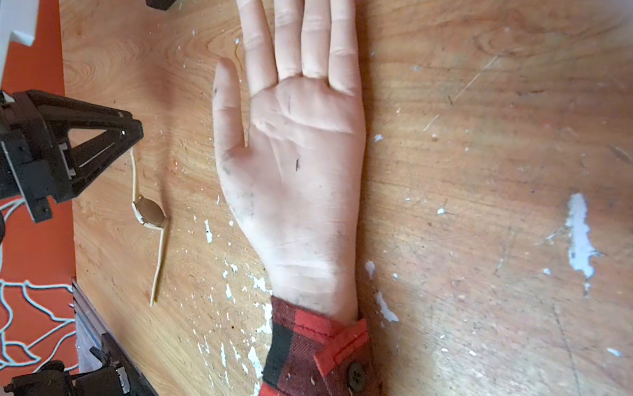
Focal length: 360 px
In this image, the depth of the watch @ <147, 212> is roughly thirty-seven centimetres.
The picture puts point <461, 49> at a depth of seventeen centimetres.
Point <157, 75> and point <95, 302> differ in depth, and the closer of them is point <157, 75>.
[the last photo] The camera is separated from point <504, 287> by sixteen centimetres.
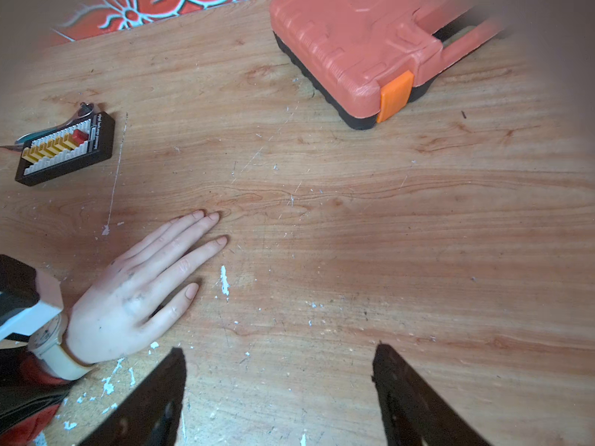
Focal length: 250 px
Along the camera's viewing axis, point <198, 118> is thirty-three centimetres out.
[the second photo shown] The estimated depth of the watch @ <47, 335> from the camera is twenty-one centimetres.
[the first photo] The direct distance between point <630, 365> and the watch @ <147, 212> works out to thirty-eight centimetres.
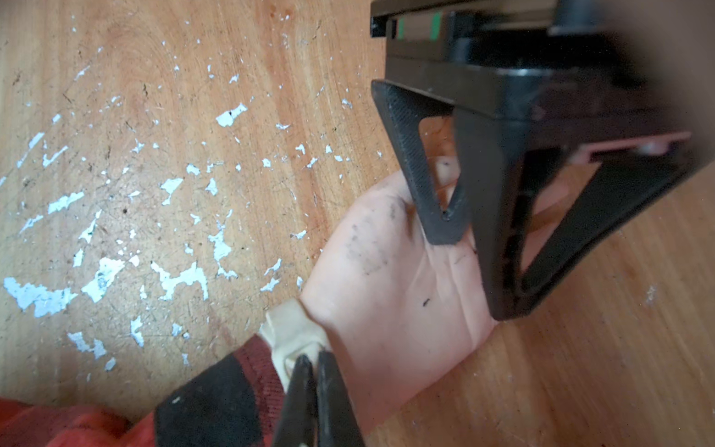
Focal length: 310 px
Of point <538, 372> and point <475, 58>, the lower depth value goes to point <475, 58>.
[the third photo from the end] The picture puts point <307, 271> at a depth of nineteen centimetres.
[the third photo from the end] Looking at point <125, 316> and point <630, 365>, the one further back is point <125, 316>.
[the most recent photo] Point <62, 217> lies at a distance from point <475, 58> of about twenty-one centimetres.
